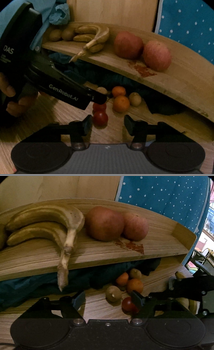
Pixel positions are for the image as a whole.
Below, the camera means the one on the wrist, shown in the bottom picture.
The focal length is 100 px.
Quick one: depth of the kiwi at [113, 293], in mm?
157 millimetres.
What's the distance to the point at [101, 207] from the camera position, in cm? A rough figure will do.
15 centimetres.
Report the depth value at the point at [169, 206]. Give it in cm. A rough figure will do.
25 centimetres.
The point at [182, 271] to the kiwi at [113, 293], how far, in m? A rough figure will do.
0.30 metres.
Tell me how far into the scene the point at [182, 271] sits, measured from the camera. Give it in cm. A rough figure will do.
29 centimetres.
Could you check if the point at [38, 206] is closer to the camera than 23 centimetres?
Yes.
